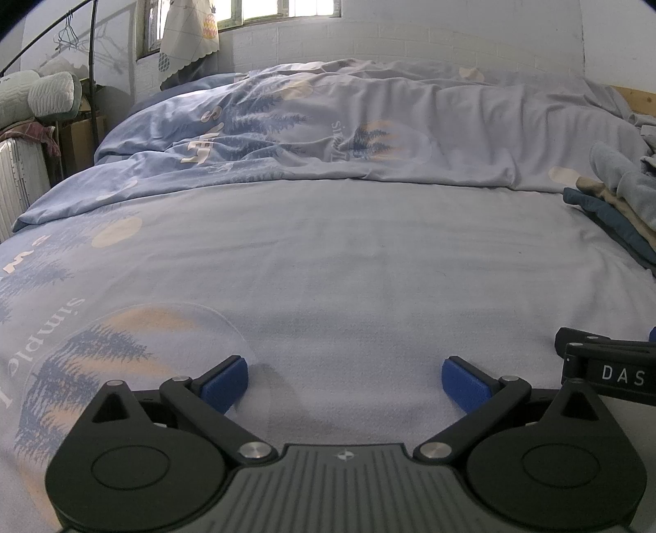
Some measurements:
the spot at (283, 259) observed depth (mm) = 237
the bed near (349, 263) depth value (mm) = 231
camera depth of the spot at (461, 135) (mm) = 577
